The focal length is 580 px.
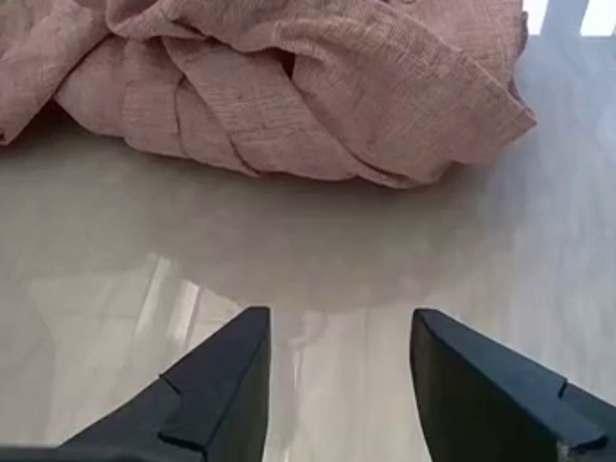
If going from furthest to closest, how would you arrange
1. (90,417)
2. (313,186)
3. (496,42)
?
(313,186), (496,42), (90,417)

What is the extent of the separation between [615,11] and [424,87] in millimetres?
237

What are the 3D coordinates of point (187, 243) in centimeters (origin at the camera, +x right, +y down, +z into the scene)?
(-5.3, 0.5, 25.1)

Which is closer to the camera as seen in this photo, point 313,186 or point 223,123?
point 223,123

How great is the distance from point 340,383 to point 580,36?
0.913ft

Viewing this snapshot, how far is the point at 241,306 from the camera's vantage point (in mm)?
227

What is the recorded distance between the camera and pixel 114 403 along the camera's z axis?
0.654ft

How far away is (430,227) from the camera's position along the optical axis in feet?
0.836

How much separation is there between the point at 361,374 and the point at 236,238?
0.083 m

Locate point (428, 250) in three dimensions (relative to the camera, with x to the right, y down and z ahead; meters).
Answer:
(0.049, 0.008, 0.245)

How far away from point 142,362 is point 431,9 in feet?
0.601

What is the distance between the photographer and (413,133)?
0.231 metres

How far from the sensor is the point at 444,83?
219mm

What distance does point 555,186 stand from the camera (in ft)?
0.889

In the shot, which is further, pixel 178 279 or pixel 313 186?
pixel 313 186

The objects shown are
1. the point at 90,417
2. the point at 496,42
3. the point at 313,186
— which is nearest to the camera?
the point at 90,417

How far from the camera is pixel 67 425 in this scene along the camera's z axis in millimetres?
194

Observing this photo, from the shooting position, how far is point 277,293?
23.1 centimetres

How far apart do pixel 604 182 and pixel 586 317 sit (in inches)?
3.14

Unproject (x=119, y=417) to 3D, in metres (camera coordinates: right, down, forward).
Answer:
(-0.021, 0.021, 0.064)

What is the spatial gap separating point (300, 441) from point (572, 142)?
7.85 inches

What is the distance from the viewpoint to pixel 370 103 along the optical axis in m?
0.227

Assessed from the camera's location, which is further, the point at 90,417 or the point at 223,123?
the point at 223,123
